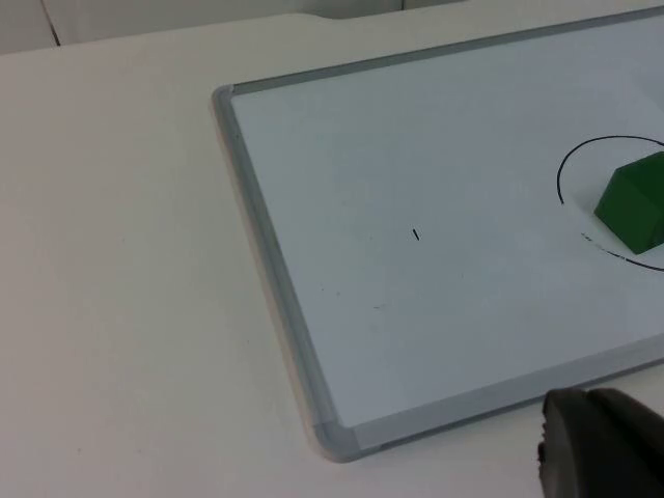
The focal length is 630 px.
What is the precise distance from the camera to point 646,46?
0.680 metres

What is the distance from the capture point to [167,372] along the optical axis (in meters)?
0.429

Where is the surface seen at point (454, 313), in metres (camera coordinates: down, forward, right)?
(0.039, 0.457, 0.085)

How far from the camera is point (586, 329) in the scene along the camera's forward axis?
1.474 feet

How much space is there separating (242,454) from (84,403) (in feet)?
0.363

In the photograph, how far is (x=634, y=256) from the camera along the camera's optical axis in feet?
1.614

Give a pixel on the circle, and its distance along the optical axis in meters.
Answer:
(565, 171), 0.552 meters

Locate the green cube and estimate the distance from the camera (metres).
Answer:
(635, 202), 0.476 metres

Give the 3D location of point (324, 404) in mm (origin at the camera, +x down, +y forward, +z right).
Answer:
(93, 412, -8)

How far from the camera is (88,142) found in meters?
0.581

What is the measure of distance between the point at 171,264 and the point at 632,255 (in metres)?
0.354

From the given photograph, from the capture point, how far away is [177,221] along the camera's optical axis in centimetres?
51.9

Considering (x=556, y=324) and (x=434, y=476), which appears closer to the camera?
(x=434, y=476)

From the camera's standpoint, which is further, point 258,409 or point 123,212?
point 123,212

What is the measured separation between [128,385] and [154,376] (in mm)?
17

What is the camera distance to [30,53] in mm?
671

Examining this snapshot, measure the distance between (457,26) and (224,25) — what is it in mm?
258

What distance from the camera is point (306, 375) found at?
0.427 metres

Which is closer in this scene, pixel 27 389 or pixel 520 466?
pixel 520 466
